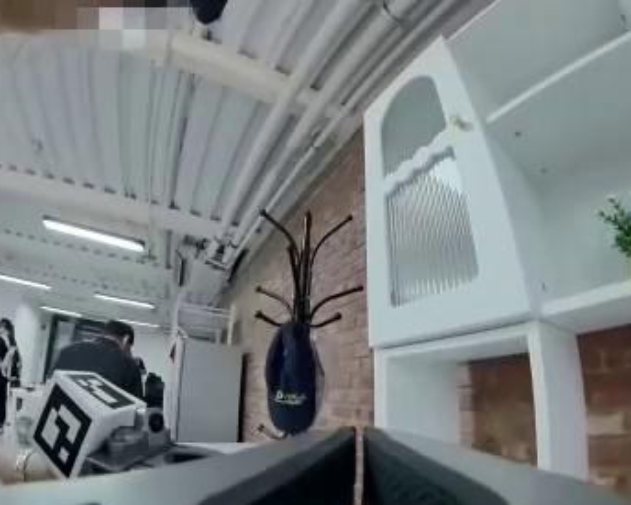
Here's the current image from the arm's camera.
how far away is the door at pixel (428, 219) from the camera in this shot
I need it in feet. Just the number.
1.5

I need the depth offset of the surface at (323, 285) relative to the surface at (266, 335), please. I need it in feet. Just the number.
-2.1

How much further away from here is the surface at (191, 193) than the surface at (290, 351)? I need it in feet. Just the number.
7.3

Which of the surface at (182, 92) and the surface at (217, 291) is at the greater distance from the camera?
surface at (217, 291)

